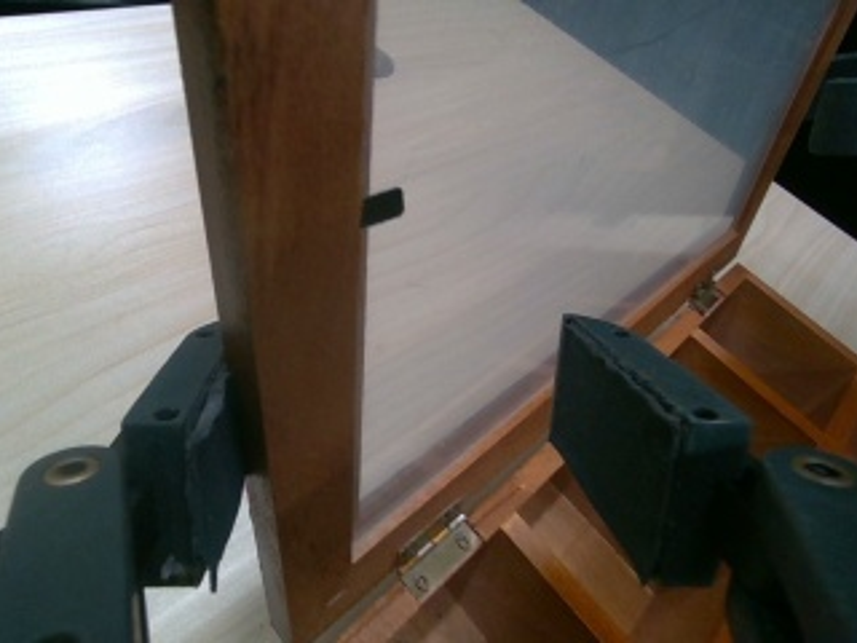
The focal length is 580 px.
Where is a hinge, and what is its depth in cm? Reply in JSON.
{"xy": [448, 542], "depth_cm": 14.8}
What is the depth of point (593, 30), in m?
0.100
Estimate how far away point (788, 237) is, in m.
0.410
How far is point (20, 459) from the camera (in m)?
0.183
